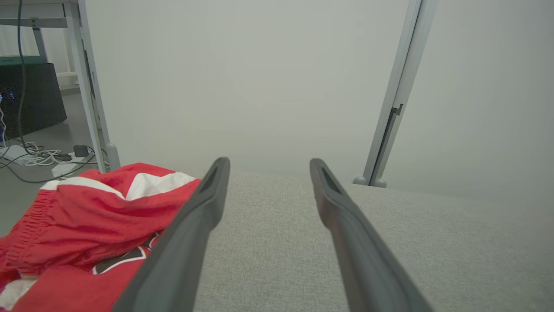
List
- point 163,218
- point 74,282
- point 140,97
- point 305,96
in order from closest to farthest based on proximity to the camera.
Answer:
point 74,282
point 163,218
point 305,96
point 140,97

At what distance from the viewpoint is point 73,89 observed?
2252 millimetres

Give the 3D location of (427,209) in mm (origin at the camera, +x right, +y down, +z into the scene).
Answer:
(280, 109, 385)

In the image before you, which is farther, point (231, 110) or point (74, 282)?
point (231, 110)

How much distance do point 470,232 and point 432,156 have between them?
1.393 feet

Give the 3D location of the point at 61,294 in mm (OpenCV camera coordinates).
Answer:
(-171, 115, 156)

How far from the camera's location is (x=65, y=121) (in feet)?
5.120

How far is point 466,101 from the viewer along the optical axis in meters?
0.605

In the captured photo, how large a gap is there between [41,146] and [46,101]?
439mm

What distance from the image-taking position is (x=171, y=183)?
0.272 meters

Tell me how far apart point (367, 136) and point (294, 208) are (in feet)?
1.482

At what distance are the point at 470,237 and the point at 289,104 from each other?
53.0 centimetres

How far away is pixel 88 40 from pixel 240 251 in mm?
877

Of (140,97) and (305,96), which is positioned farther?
(140,97)

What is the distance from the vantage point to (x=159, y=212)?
0.723 feet

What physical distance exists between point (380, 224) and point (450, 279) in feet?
0.343

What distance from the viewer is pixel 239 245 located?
0.896ft

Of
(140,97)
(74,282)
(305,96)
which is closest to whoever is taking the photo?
(74,282)

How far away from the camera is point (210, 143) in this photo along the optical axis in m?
0.771

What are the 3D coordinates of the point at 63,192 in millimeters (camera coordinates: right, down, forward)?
(-195, 38, 186)

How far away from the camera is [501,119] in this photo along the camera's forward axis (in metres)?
0.608

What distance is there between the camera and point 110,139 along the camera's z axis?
0.826 metres
